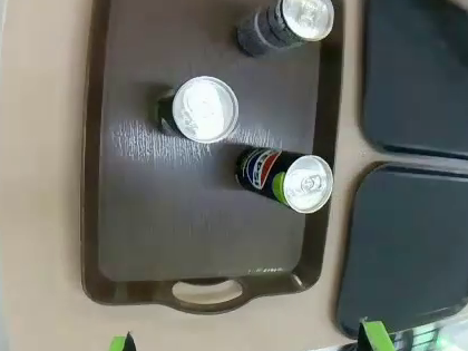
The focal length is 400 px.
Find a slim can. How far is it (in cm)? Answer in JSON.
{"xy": [296, 181], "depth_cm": 34.2}
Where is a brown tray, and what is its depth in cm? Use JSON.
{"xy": [177, 237], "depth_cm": 44.7}
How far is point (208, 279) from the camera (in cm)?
47.0
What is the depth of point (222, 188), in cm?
44.9
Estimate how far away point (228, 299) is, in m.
0.469
